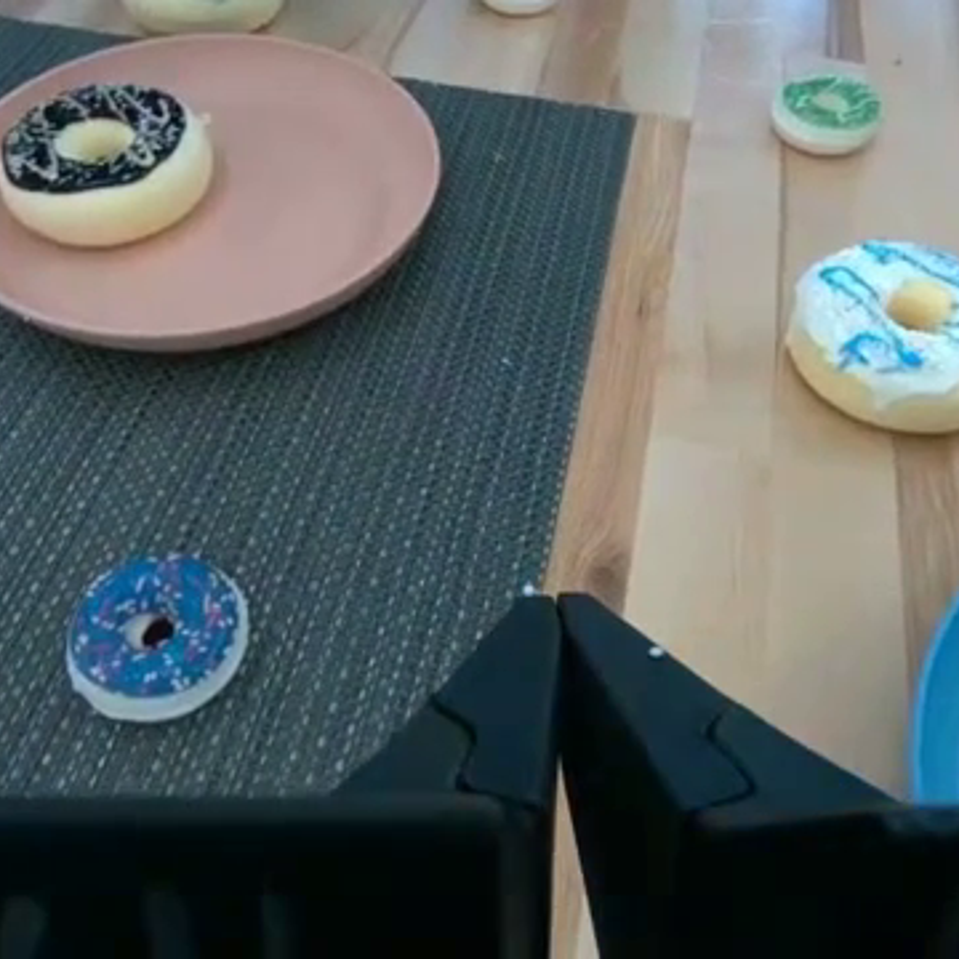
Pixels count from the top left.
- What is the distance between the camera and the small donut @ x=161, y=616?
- About 243 millimetres.
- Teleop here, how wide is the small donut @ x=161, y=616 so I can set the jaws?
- About 48 millimetres.
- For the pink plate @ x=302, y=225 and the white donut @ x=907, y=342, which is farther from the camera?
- The pink plate.
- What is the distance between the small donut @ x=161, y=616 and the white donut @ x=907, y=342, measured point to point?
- About 257 millimetres.
